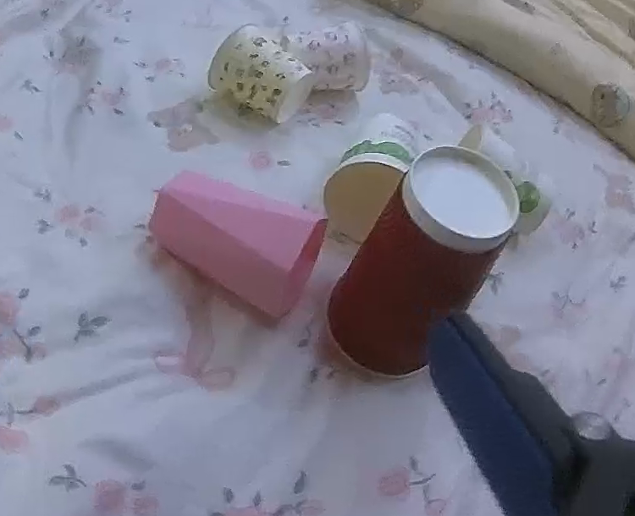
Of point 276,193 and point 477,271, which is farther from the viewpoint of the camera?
point 276,193

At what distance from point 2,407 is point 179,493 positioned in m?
0.10

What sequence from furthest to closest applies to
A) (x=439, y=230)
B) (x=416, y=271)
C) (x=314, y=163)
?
(x=314, y=163) → (x=416, y=271) → (x=439, y=230)

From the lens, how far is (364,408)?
0.967 feet

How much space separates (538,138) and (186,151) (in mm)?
347

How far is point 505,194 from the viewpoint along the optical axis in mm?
250

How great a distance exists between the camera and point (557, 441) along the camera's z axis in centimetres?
7.4

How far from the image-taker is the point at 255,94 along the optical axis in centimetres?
40.8

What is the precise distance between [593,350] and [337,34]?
34.8 cm

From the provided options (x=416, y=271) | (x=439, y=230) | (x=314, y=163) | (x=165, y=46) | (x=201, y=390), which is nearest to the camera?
(x=439, y=230)

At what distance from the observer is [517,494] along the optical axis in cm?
7.7

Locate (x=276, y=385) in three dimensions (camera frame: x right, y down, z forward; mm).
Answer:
(-21, 73, 292)

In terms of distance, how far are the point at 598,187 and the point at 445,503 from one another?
0.35m

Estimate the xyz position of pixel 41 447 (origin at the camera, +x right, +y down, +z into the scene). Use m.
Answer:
(-0.130, 0.101, 0.223)

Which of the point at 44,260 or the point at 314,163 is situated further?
the point at 314,163

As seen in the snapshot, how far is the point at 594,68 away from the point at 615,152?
0.316 feet

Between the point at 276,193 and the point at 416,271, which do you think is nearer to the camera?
the point at 416,271

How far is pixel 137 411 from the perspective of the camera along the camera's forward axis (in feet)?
0.84

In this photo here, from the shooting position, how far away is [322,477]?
26.1cm

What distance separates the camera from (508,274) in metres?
0.39

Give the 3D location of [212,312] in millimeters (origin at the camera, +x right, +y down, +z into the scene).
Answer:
(-63, 34, 311)

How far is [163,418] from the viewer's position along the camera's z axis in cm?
25.8

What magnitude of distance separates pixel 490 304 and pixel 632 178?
268mm
